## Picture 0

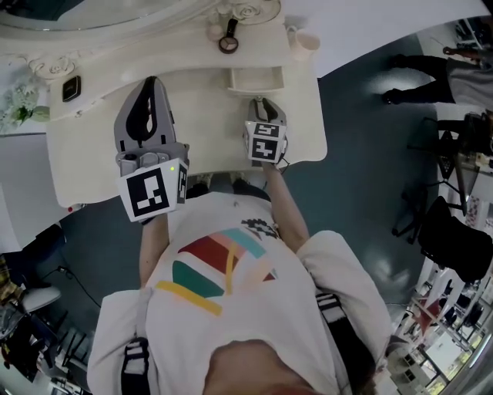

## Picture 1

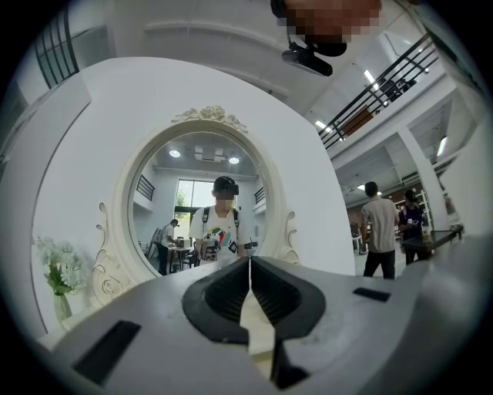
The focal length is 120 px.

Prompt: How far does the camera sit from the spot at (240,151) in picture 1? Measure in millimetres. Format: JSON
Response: {"value_mm": 448}

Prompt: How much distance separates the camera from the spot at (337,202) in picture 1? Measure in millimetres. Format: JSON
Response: {"value_mm": 639}

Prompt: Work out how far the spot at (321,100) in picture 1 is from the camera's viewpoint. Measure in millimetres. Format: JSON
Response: {"value_mm": 2842}

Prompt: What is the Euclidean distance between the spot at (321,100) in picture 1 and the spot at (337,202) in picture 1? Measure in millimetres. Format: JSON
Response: {"value_mm": 4440}

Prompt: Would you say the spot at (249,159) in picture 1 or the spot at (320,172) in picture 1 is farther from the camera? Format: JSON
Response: {"value": "spot at (320,172) in picture 1"}

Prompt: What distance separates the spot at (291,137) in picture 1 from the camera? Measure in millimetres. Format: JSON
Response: {"value_mm": 640}

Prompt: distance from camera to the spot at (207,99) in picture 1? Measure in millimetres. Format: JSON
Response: {"value_mm": 487}

